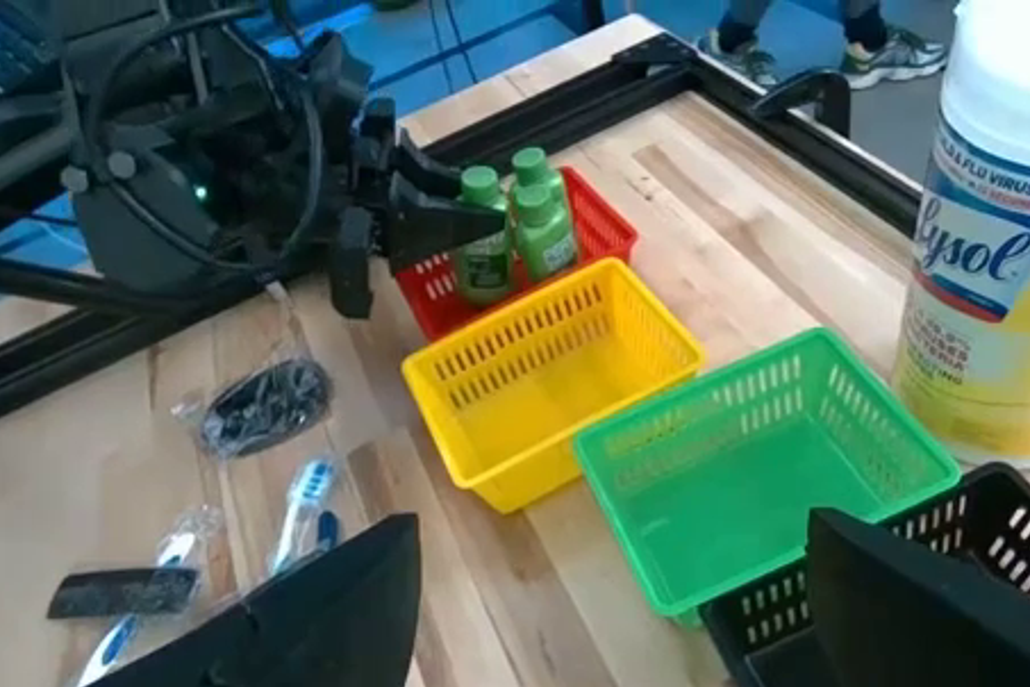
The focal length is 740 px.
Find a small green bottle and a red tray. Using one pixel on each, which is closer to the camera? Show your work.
Small green bottle: at (544, 228), depth: about 47.2 cm
Red tray: at (603, 228), depth: about 52.1 cm
Compare the depths: 47.2 < 52.1
Answer: small green bottle
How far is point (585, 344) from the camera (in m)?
0.500
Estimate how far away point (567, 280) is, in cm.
46.9
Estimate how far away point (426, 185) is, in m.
0.475
